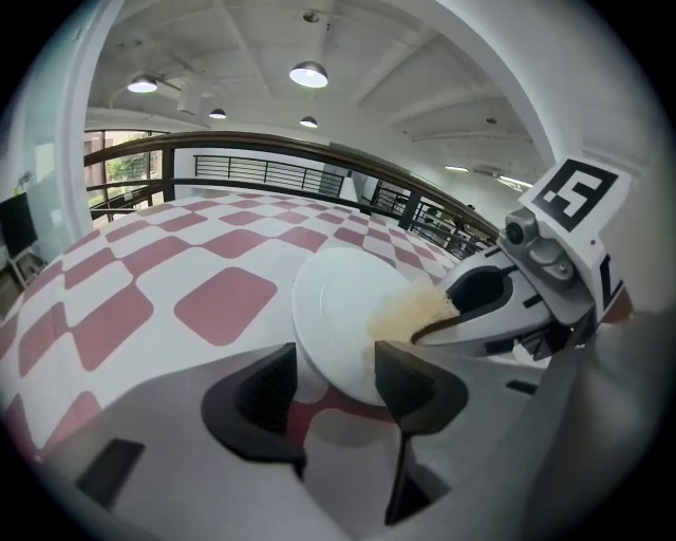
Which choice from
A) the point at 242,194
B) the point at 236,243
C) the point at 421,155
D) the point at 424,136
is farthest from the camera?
the point at 421,155

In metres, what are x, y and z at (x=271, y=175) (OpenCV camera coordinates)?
(-1.998, -2.874, 4.395)

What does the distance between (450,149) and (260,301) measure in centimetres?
606.5

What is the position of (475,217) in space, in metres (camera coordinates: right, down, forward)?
(1.027, -0.373, 0.925)

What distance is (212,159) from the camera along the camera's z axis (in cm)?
355.4

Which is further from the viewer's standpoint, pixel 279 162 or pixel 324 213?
pixel 279 162

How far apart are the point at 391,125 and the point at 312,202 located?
214.64 inches

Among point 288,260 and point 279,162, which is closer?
point 288,260

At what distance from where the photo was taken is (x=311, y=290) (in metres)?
0.122

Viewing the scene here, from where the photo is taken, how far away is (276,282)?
0.164m

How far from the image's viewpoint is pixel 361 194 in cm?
549.5

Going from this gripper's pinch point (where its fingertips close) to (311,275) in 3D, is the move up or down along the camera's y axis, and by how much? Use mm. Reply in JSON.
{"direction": "up", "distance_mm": 47}

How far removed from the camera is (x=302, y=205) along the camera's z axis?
0.475 metres

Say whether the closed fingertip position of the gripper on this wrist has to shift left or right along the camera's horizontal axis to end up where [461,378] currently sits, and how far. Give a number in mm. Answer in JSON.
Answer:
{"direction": "right", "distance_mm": 36}

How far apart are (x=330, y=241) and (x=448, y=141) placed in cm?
551.7

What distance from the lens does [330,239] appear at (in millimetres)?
301

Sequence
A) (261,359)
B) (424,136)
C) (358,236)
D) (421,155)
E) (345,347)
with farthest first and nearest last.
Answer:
(421,155), (424,136), (358,236), (345,347), (261,359)

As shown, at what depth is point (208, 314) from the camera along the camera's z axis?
0.356ft

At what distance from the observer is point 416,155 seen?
4368mm

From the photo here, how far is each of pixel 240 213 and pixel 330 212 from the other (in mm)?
262

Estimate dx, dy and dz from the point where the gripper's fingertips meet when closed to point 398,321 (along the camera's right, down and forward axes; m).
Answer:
(0.041, -0.011, 0.007)

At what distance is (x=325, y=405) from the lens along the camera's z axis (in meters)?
0.082

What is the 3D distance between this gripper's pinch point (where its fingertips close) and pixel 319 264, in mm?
66

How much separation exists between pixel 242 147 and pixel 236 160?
16.321ft

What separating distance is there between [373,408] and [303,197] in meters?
0.776

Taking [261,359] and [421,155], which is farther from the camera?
[421,155]

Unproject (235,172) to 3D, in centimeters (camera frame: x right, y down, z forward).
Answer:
(-319.4, -301.3, 412.1)
